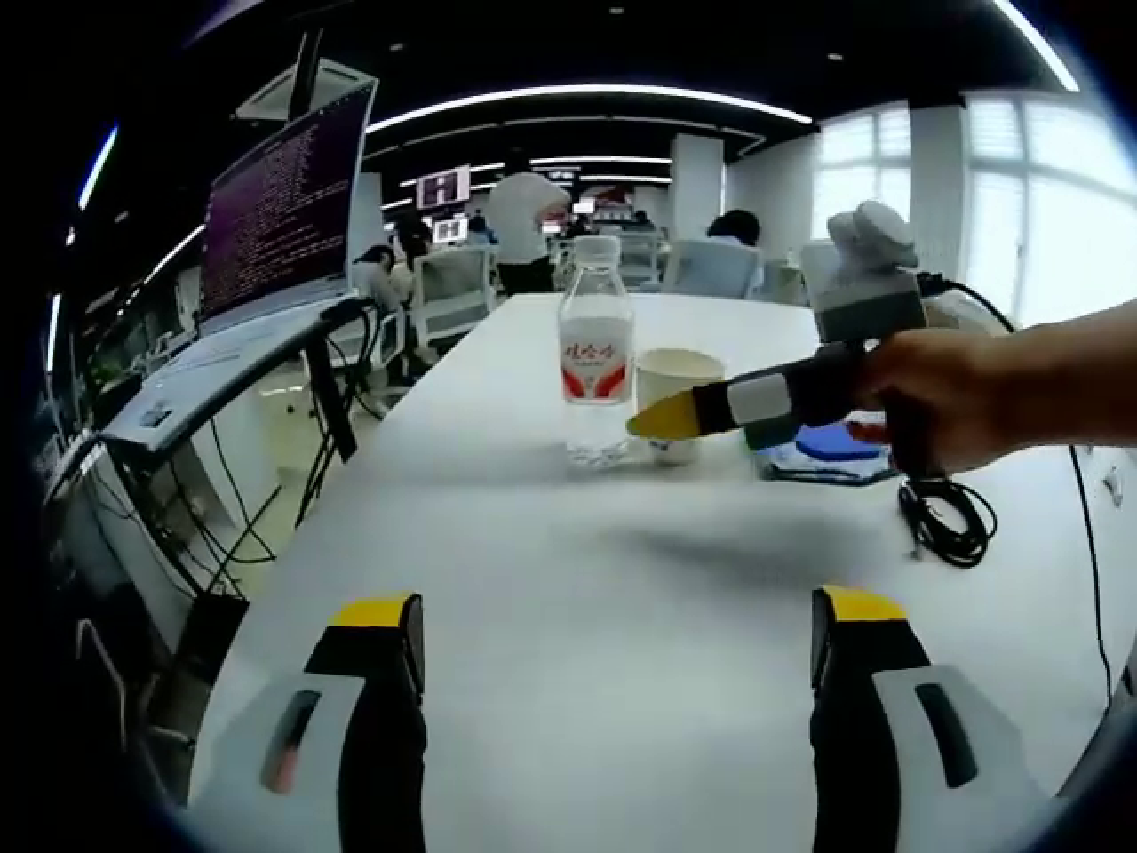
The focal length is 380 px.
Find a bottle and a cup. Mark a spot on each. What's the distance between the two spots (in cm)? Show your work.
Bottle: at (597, 315), depth: about 24.0 cm
Cup: at (665, 377), depth: about 26.5 cm
Offset in the image plane: about 6.1 cm
Depth offset = 26.5 - 24.0 = 2.5 cm
Straight-line distance = sqrt(offset in the image plane^2 + depth offset^2) = sqrt(6.1^2 + 2.5^2) = 6.6 cm
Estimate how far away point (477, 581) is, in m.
0.205
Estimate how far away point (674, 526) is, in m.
0.248
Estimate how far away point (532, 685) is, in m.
0.152
